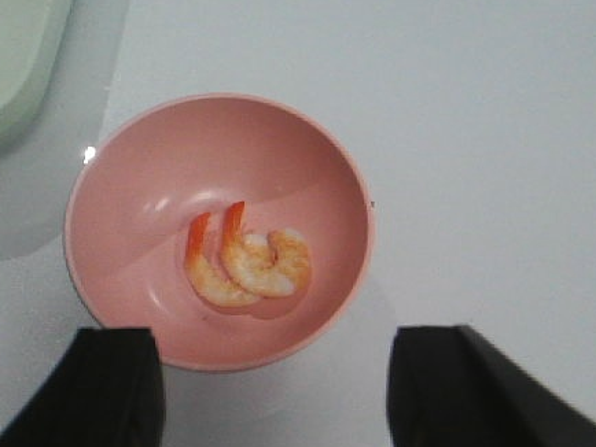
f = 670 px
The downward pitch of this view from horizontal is 64 degrees.
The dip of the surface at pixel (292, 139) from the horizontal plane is 66 degrees.
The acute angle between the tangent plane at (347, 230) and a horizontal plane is 65 degrees.
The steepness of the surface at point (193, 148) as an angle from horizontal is 60 degrees.
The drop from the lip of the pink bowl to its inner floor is 5.0 centimetres.
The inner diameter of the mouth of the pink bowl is 12.8 centimetres.
